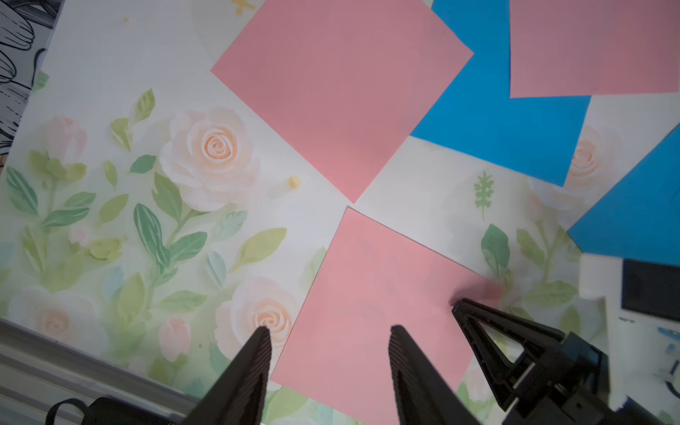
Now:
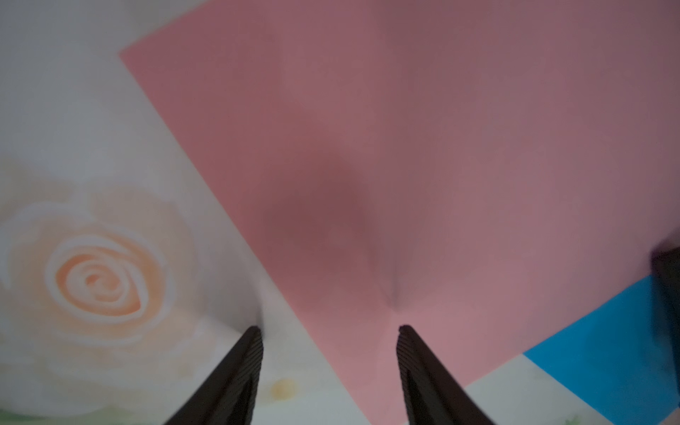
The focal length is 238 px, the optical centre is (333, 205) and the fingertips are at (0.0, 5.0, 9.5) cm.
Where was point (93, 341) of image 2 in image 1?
[218, 171]
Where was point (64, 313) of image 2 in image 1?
[208, 161]
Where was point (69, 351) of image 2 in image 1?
[212, 177]
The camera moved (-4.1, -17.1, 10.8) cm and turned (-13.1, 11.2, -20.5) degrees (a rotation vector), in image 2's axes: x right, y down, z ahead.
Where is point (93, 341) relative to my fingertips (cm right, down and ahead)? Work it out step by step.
In image 1: (218, 171)
Lens distortion: small
Without the rotation = (218, 171) rotated by (13.1, -11.2, 20.5) degrees = (176, 48)
Disparity in y = 48 - 341 = -293 px
Pixels from centre = 48 - 205 = -157 px
Depth = (focal length * move down - pixels from centre * move ahead) / disparity = (238 * (-17.1) - (-157) * 10.8) / (-293) = (-4069.8 - (-1695.6)) / (-293) = -2374.2 / (-293) = 8.1 cm
Right of the camera ≈ -8.1 cm
Down from the camera ≈ 4.3 cm
From the fingertips = (right, down, depth) - fingertips = (-8.1, 4.3, 8.1) - (0.0, 5.0, 9.5) = (-8.1, -0.7, -1.4) cm
Would closing now pinch that exact spot? no
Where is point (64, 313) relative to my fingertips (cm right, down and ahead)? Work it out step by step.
In image 1: (208, 161)
Lens distortion: small
Without the rotation = (208, 161) rotated by (13.1, -11.2, 20.5) degrees = (166, 29)
Disparity in y = 29 - 313 = -284 px
Pixels from centre = 29 - 205 = -176 px
Depth = (focal length * move down - pixels from centre * move ahead) / disparity = (238 * (-17.1) - (-176) * 10.8) / (-284) = (-4069.8 - (-1900.8)) / (-284) = -2169 / (-284) = 7.6 cm
Right of the camera ≈ -8.6 cm
Down from the camera ≈ 3.2 cm
From the fingertips = (right, down, depth) - fingertips = (-8.6, 3.2, 7.6) - (0.0, 5.0, 9.5) = (-8.6, -1.8, -1.9) cm
Would closing now pinch that exact spot? no
